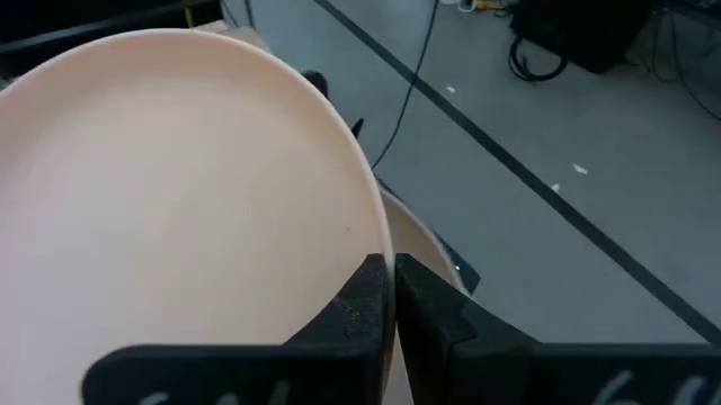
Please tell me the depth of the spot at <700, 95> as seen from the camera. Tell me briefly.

The spot at <700, 95> sits 1.81 m from the camera.

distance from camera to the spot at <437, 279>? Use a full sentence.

Looking through the camera, the spot at <437, 279> is about 0.09 m away.

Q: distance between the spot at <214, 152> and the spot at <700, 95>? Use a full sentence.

The vector from the spot at <214, 152> to the spot at <700, 95> has a length of 2.49 m.

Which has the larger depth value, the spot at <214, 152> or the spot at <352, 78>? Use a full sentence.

Of the spot at <214, 152> and the spot at <352, 78>, the one with the larger depth is the spot at <352, 78>.

